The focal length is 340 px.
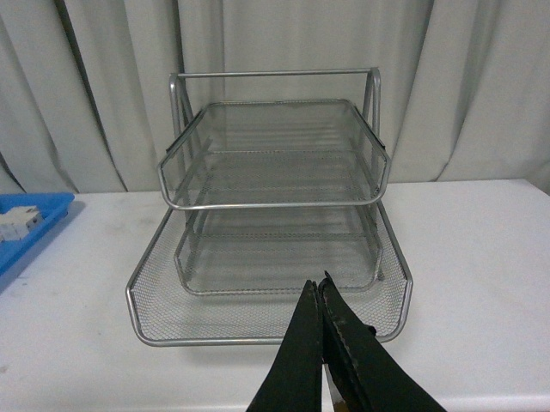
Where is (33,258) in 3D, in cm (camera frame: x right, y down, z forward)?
(-40.4, 8.1, 56.6)

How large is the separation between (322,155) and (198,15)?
1.101ft

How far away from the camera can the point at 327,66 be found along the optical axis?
60.3cm

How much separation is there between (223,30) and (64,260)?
0.463 m

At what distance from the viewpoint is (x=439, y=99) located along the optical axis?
0.625 metres

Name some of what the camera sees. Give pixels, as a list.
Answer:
- rack [275,204]

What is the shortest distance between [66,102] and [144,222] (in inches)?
10.21

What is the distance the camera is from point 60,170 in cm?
71.5

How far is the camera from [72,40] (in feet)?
1.900

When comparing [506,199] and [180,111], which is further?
[506,199]

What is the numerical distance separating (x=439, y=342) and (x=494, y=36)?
497 mm

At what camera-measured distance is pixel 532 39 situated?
55.6 centimetres

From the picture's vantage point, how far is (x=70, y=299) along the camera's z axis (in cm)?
48.5

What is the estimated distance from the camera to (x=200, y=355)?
39.9 centimetres

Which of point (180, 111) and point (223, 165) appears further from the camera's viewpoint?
point (223, 165)

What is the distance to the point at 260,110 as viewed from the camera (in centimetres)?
64.6

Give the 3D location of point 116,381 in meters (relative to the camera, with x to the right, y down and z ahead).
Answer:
(-0.176, 0.190, 0.376)

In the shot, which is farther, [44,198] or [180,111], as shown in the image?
[44,198]
